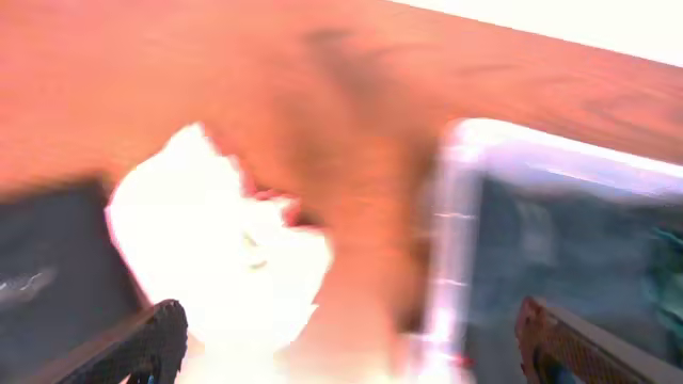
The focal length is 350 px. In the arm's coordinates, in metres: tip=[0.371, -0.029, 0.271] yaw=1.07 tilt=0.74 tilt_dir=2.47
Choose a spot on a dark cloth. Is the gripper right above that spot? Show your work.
Dark cloth: pixel (48, 283)
Where the gripper would land: (300, 296)
Offset right in the image ≈ -0.227 m
Offset up in the image ≈ 0.008 m
Image right, in the arm's axes = (cos(yaw), sin(yaw)) = (cos(1.07), sin(1.07)) = (0.480, 0.877)
Image up, in the arm's axes = (-sin(yaw), cos(yaw)) = (-0.877, 0.480)
Move = offset right · image right + offset up · image up = -0.227 · (0.480, 0.877) + 0.008 · (-0.877, 0.480) = (-0.116, -0.195) m
New position = tip + move = (0.371, -0.029) + (-0.116, -0.195) = (0.255, -0.224) m
Length of the move = √((-0.116)² + (-0.195)²) = 0.227 m
Lined up (within 0.02 m)? 0.227 ≥ 0.02, so no
